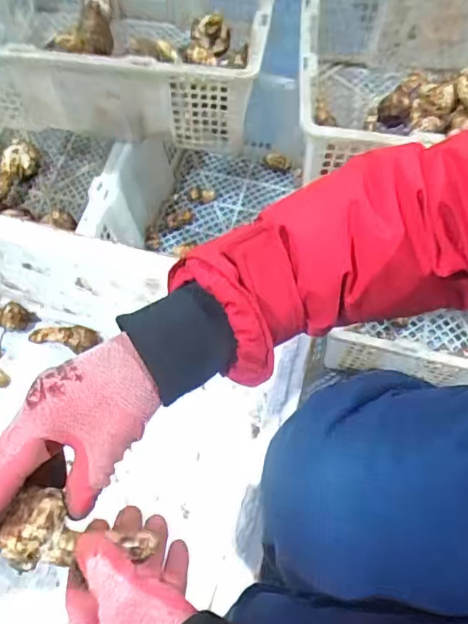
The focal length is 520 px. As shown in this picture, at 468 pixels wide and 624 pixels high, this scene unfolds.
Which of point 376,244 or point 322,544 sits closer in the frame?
point 322,544

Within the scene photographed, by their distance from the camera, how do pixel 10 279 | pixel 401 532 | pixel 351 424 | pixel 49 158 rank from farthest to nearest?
pixel 49 158
pixel 10 279
pixel 351 424
pixel 401 532

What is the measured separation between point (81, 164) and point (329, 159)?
1.806ft

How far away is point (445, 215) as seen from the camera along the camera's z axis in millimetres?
330

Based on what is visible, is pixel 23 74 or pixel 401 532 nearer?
pixel 401 532

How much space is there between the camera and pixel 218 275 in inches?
12.60

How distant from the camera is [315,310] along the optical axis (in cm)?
35.5

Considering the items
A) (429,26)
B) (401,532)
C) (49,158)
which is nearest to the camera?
(401,532)

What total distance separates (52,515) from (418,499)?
0.713 ft

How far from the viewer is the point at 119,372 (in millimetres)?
310

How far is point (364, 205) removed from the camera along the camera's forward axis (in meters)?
0.352

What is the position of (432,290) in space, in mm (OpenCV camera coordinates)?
(140, -15, 370)

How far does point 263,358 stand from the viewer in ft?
1.099

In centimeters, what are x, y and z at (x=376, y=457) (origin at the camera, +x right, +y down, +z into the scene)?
(8.4, 8.6, 30.4)

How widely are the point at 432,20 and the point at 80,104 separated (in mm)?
554

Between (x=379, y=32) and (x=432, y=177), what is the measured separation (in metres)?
0.627

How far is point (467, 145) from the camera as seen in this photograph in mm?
343

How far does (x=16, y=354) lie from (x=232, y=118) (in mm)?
462

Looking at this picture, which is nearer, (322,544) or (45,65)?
(322,544)

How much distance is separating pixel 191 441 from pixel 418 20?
0.726m

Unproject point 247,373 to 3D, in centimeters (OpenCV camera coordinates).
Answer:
(0.9, 4.1, 34.4)

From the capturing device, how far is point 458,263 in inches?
13.33

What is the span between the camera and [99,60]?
27.09 inches
